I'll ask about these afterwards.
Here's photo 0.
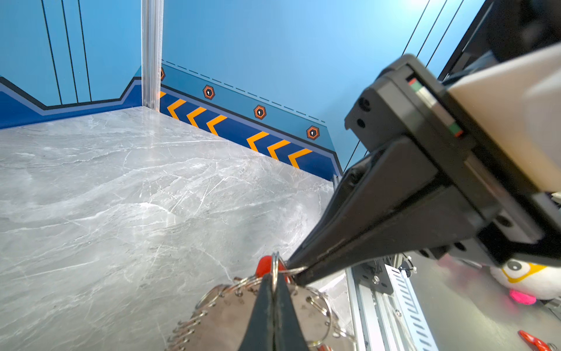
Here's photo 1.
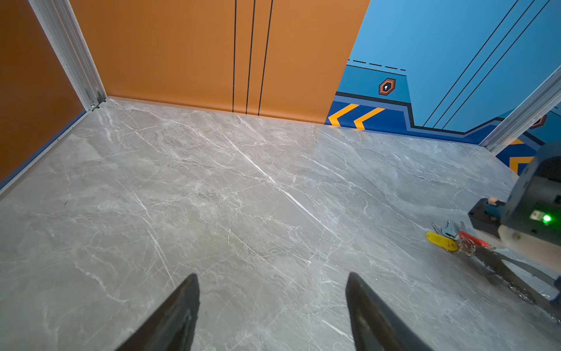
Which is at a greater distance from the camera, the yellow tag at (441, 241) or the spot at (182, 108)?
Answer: the spot at (182, 108)
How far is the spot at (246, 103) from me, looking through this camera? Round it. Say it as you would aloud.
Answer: fifty-four centimetres
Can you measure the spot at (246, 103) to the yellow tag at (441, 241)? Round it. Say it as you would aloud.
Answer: fifty-one centimetres
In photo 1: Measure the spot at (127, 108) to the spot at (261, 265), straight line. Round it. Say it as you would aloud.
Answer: forty-five centimetres
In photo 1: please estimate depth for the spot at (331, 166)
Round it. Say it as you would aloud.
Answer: forty-four centimetres
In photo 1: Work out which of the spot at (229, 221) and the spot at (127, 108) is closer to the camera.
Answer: the spot at (229, 221)
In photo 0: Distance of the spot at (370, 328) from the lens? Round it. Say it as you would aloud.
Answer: twenty-eight centimetres
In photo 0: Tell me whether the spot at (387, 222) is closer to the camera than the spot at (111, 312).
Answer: yes
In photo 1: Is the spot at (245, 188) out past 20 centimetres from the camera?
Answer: yes
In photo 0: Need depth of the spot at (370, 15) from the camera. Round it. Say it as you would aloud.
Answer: fifty-three centimetres
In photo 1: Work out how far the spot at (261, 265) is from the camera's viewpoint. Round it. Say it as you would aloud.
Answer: twenty-seven centimetres
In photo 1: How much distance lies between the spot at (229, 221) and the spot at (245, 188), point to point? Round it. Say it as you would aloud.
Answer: seven centimetres
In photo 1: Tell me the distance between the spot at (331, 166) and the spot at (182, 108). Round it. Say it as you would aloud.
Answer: thirty-nine centimetres
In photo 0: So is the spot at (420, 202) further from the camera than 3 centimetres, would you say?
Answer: yes
